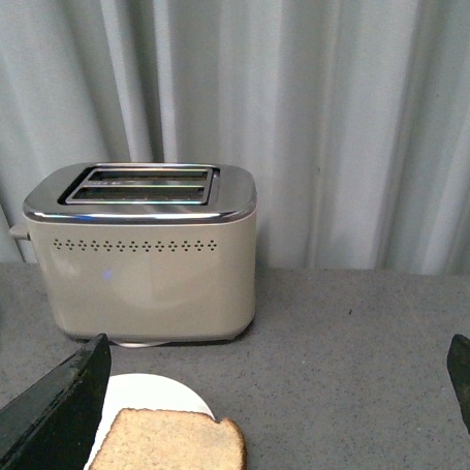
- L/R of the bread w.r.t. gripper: left
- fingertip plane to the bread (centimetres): 14.8
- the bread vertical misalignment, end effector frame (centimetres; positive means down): +26.3
